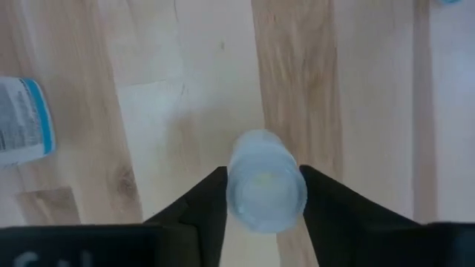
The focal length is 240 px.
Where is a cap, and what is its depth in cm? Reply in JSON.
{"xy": [231, 194], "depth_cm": 9.1}
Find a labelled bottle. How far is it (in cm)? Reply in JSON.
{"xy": [22, 119], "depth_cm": 13.0}
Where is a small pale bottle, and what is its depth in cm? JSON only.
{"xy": [266, 182], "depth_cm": 9.0}
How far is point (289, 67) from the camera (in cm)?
14.2
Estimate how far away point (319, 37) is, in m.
0.138
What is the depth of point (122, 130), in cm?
15.0
